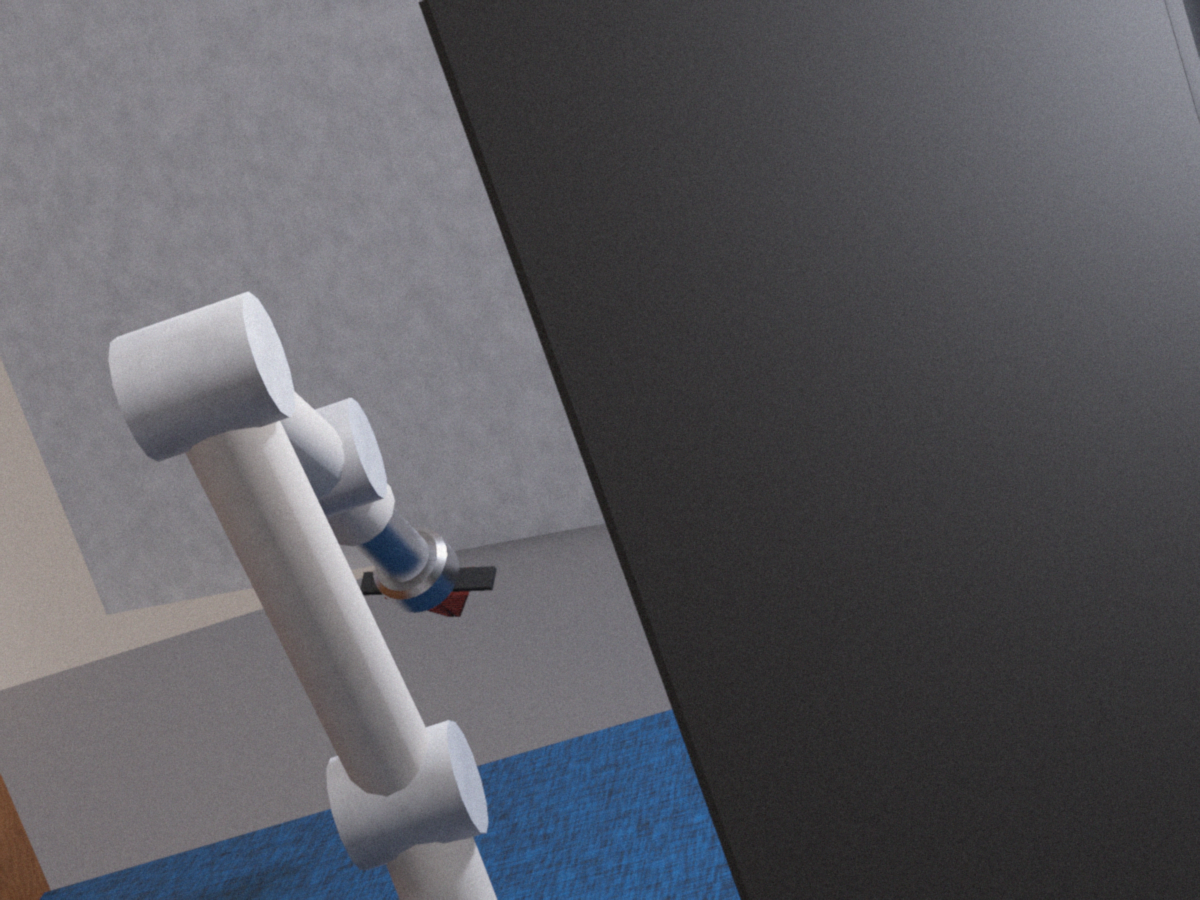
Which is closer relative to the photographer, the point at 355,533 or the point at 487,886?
the point at 487,886

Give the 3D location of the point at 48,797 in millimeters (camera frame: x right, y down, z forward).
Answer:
(-1240, 782, 5018)

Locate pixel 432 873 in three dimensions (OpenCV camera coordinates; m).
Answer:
(-0.107, 0.270, 1.424)

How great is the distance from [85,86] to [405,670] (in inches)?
79.17

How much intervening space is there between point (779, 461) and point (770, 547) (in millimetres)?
36

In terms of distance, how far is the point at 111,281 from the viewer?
6.21 metres

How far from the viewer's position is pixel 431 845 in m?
1.42

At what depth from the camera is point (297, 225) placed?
229.19 inches

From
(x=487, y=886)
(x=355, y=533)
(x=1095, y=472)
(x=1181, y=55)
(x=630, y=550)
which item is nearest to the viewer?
(x=1181, y=55)

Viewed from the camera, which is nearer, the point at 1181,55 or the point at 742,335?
the point at 1181,55

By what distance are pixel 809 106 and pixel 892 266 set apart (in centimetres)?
6.6

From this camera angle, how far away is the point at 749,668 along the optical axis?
88.6 cm

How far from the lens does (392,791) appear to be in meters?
1.41

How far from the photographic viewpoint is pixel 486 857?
67.52 inches

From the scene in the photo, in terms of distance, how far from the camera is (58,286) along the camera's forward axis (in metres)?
6.31

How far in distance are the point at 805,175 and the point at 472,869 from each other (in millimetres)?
742

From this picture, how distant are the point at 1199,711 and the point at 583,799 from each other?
0.97m

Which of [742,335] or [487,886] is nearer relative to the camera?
[742,335]

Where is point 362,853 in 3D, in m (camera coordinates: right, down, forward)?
(-0.151, 0.256, 1.417)

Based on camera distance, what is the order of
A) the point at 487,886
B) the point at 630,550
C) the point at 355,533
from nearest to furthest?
the point at 630,550 < the point at 487,886 < the point at 355,533

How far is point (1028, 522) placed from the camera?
2.727 ft

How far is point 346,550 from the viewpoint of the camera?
20.144ft

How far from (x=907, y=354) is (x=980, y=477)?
0.177ft
